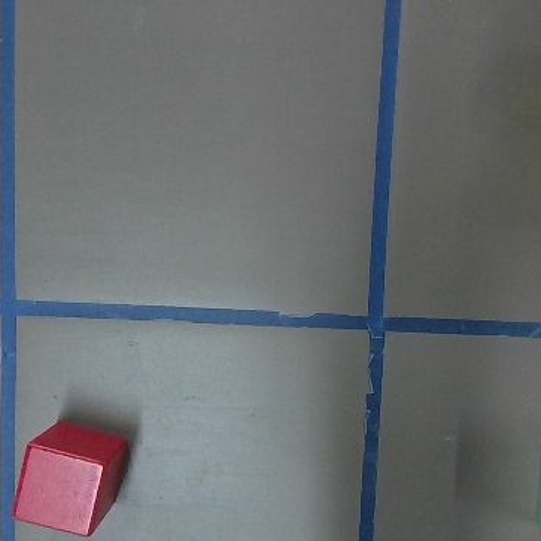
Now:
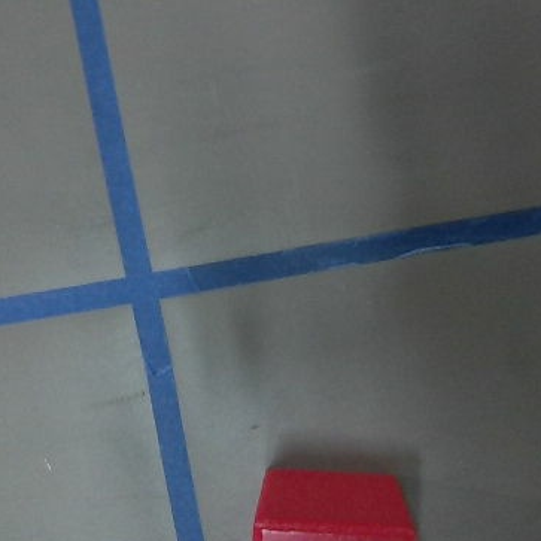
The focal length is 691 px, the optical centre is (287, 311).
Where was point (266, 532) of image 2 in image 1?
[34, 449]
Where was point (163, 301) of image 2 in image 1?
[18, 317]
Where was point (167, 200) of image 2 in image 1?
[31, 262]
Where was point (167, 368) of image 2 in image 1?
[13, 354]
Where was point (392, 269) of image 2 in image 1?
[147, 325]
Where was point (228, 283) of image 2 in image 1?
[56, 314]
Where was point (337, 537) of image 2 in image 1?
[69, 458]
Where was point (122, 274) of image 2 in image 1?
out of view
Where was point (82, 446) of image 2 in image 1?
out of view
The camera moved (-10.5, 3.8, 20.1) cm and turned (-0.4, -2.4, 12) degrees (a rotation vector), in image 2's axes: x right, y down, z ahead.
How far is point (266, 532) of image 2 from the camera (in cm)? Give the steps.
In image 1: (34, 449)
Lens distortion: small
Corrected for the turn = (34, 449) rotated by (0.4, 2.4, -12) degrees = (100, 488)
Parallax in x = 100 - 266 = -166 px
Pixels from centre = 100 - 287 = -187 px
Depth = (focal length * move right - pixels from centre * move ahead) / parallax = (691 * (-10.5) - (-187) * 20.1) / (-166) = (-7255.5 - (-3758.7)) / (-166) = -3496.8 / (-166) = 21.1 cm
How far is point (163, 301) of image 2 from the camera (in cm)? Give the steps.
In image 1: (18, 317)
Lens distortion: small
Corrected for the turn = (18, 317) rotated by (0.4, 2.4, -12) degrees = (57, 364)
Parallax in x = 57 - 163 = -106 px
Pixels from centre = 57 - 287 = -230 px
Depth = (focal length * move right - pixels from centre * move ahead) / parallax = (691 * (-10.5) - (-230) * 20.1) / (-106) = (-7255.5 - (-4623)) / (-106) = -2632.5 / (-106) = 24.8 cm
